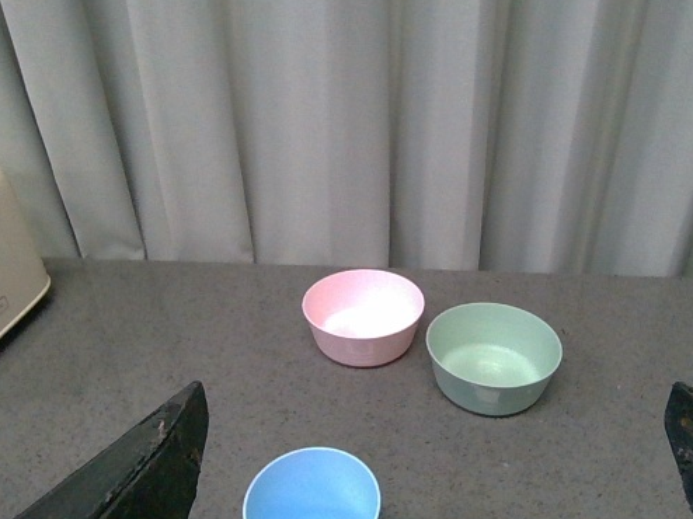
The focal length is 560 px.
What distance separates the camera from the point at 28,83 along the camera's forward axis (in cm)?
59.6

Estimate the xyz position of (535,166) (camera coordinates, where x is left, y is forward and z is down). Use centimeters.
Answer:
(-22.1, 64.2, -10.9)

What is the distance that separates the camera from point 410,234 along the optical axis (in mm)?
705

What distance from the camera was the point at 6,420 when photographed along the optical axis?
1.625 feet

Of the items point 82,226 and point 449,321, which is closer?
point 449,321

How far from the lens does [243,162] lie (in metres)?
0.669

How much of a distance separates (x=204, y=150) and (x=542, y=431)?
459 mm

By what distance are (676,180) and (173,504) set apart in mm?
680

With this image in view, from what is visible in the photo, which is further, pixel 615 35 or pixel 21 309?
pixel 21 309

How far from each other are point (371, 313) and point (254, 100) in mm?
268

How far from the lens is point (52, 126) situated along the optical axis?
2.046 ft

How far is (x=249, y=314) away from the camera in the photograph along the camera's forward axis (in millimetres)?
621

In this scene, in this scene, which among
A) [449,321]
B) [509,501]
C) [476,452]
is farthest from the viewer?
[449,321]

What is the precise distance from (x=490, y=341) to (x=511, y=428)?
10.3 cm

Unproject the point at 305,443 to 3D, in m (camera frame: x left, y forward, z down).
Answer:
(0.033, 0.454, 0.150)

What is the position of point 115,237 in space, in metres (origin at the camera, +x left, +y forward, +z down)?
(0.293, 0.728, -0.027)

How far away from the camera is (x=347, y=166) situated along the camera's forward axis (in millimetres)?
628

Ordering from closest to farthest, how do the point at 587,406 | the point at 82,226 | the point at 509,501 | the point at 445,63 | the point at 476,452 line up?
the point at 509,501 < the point at 476,452 < the point at 587,406 < the point at 445,63 < the point at 82,226

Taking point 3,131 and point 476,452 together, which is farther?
point 3,131

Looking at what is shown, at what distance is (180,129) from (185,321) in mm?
211

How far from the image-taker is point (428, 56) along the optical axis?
1.908ft

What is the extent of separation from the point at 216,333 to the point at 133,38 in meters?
0.309

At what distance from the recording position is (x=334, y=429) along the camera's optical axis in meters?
0.466
